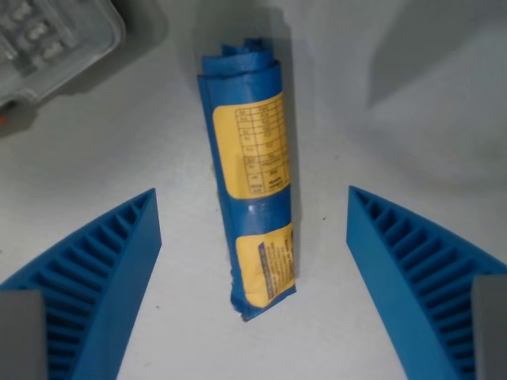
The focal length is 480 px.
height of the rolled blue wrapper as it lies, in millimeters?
29 millimeters
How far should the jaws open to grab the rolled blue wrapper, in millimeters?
38 millimeters
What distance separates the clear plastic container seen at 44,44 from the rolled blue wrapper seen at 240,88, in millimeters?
90 millimeters
